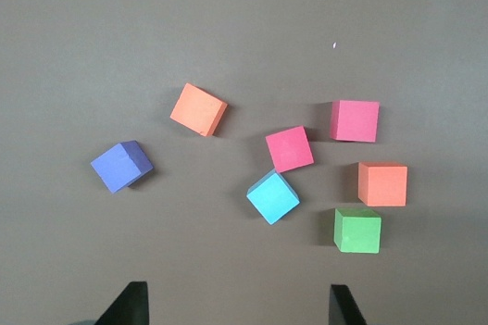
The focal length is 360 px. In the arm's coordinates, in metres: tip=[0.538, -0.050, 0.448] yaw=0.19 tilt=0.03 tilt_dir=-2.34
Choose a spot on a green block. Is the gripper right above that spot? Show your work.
Green block: pixel (357, 225)
Going straight down, the gripper lands at: (261, 184)
Error right in the image ≈ 0.151 m
Error up in the image ≈ -0.069 m
Image right, in the arm's axes = (cos(yaw), sin(yaw)) = (cos(0.19), sin(0.19)) = (0.982, 0.189)
Image up, in the arm's axes = (-sin(yaw), cos(yaw)) = (-0.189, 0.982)
Move = error right * image right + error up * image up = 0.151 * (0.982, 0.189) + (-0.069) * (-0.189, 0.982) = (0.161, -0.039) m
Target = tip + move = (0.538, -0.050) + (0.161, -0.039) = (0.699, -0.089) m
Distance to move = sqrt(0.161^2 + (-0.039)^2) = 0.166 m
Lined up (within 0.02 m)? 0.166 >= 0.02, so no
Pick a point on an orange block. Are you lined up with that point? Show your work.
Orange block: pixel (197, 111)
Going straight down, the gripper lands at: (261, 184)
Error right in the image ≈ -0.094 m
Error up in the image ≈ 0.114 m
Image right, in the arm's axes = (cos(yaw), sin(yaw)) = (cos(0.19), sin(0.19)) = (0.982, 0.189)
Image up, in the arm's axes = (-sin(yaw), cos(yaw)) = (-0.189, 0.982)
Move = error right * image right + error up * image up = -0.094 * (0.982, 0.189) + 0.114 * (-0.189, 0.982) = (-0.114, 0.094) m
Target = tip + move = (0.538, -0.050) + (-0.114, 0.094) = (0.424, 0.044) m
Distance to move = sqrt((-0.114)^2 + 0.094^2) = 0.148 m
Lined up (within 0.02 m)? 0.148 >= 0.02, so no
